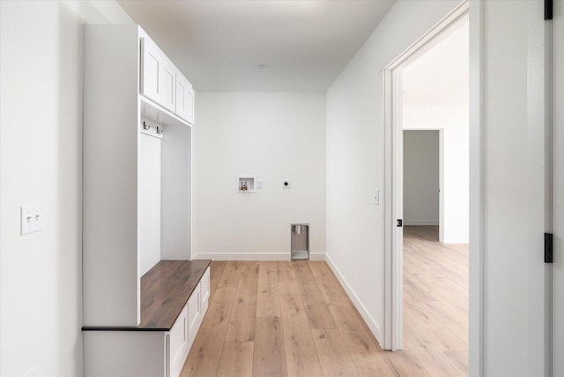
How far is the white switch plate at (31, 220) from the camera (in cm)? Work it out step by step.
Edge pixels: (30, 206), (30, 233)
Physical size ≈ 12.7 cm
Apparent size = 233 - 206 = 27 px
Focal length ≈ 310 px
Distance from the camera = focal length * physical size / apparent size = 310 * 12.7 / 27 = 145.8 cm
